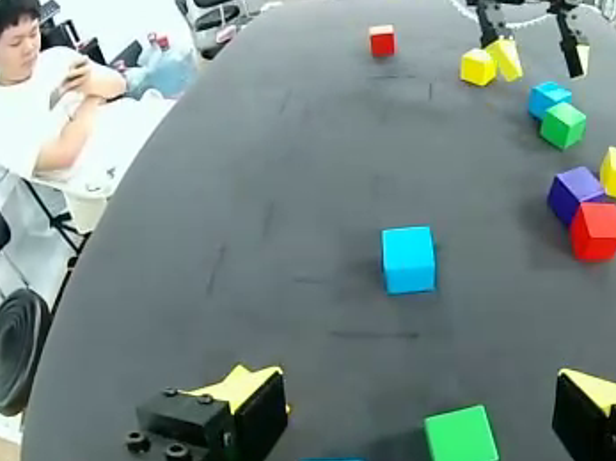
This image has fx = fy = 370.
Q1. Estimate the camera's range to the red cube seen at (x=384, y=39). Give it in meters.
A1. 0.427 m

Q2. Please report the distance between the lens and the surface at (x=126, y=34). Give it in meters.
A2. 2.020 m

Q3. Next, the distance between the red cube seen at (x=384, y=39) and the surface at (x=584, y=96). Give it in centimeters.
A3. 25.8 cm

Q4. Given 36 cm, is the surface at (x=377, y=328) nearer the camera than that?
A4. yes

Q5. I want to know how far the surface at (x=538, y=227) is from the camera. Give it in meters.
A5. 0.234 m

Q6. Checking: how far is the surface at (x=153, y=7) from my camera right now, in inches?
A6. 80.9 in

